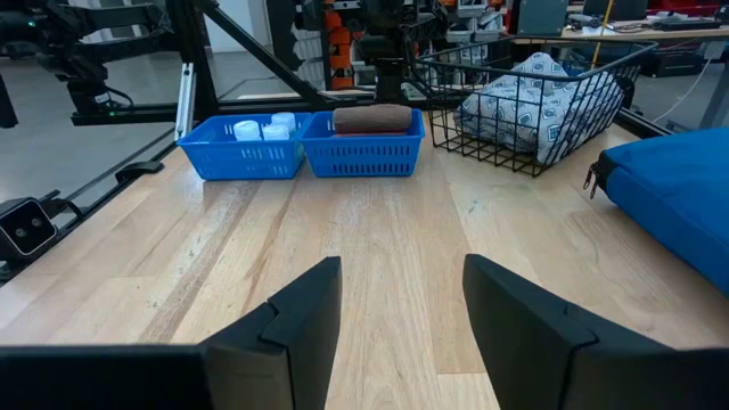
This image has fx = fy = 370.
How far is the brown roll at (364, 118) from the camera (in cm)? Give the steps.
Real span ≈ 10.4 cm
Edge pixels: (334, 120), (410, 117)
Span in pixels = √((410 - 334)² + (120 - 117)²) = 76 px
Distance = focal length × real span / span in pixels = 370 × 10.4 / 76 = 50.6 cm
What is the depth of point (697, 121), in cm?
272.4
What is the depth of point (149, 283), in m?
0.316
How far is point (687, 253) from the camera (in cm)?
27.6
